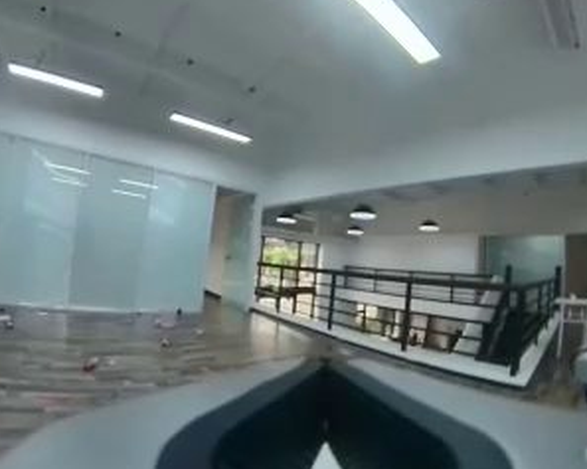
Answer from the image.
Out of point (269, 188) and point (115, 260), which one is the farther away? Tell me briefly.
Point (269, 188) sits farther back.
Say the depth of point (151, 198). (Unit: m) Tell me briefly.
Close to 4.32 meters.
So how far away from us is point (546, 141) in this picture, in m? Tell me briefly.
About 2.07 meters.
